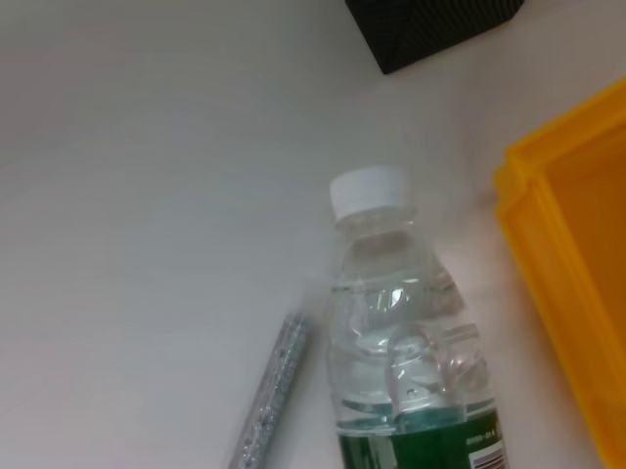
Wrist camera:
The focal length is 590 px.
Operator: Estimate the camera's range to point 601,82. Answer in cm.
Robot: 28.8cm
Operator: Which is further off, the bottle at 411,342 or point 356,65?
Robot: point 356,65
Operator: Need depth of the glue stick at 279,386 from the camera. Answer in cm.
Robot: 24.3cm
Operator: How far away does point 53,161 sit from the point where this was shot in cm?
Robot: 26.4cm
